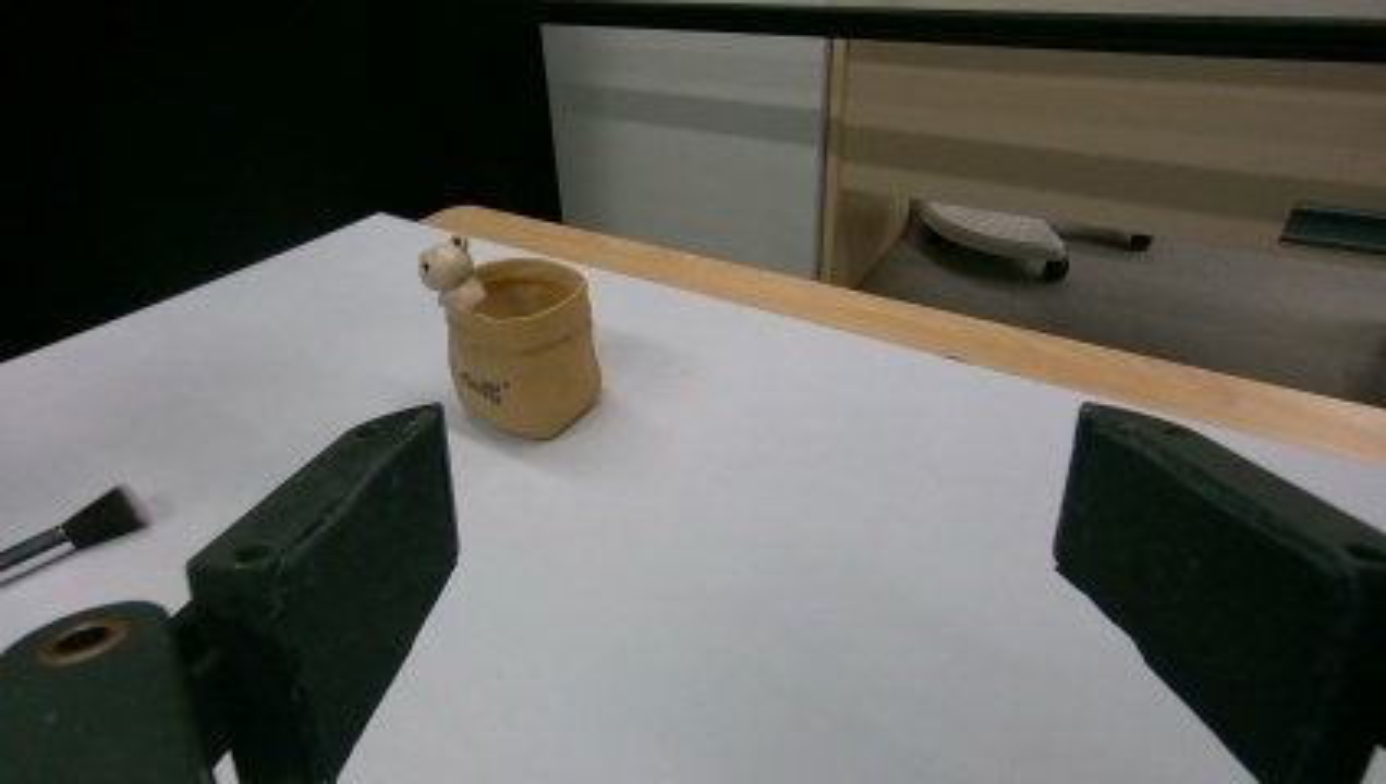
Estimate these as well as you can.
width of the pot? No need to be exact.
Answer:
81 millimetres
